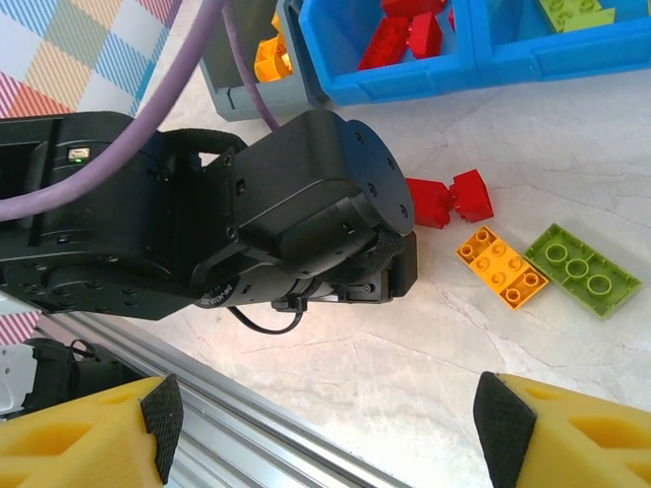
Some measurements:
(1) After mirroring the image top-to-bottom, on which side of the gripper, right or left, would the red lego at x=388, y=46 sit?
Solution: Right.
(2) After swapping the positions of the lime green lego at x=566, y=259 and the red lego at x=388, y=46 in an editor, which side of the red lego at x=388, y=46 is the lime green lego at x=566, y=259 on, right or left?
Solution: Left.
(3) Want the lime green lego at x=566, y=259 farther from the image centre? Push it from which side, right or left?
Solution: Left.
